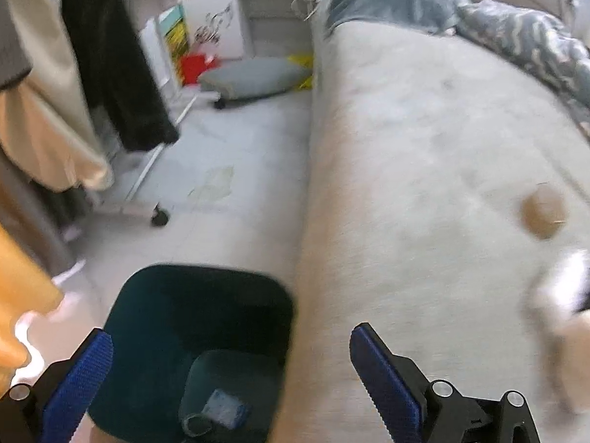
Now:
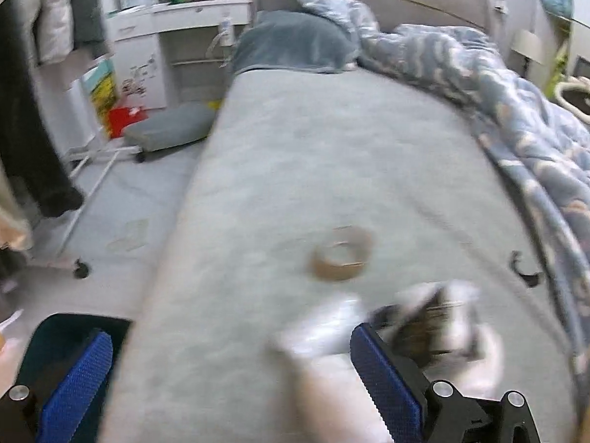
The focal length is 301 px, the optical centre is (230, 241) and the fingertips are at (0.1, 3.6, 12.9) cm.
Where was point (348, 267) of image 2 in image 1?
[555, 224]
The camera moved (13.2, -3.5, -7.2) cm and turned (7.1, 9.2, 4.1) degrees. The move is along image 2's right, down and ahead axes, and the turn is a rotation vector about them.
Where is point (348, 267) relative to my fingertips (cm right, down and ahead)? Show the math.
Match in image 1: (555, 224)
Lens distortion: too large to triangulate
Depth by eye: about 23.9 cm
Right of the camera: about 9.9 cm
Down from the camera: about 2.2 cm
Offset = (right, down, depth) - fingertips = (9.9, 2.2, 23.9) - (0.1, 3.6, 12.9) = (9.8, -1.4, 11.0) cm
Is that point where the fingertips would close? no
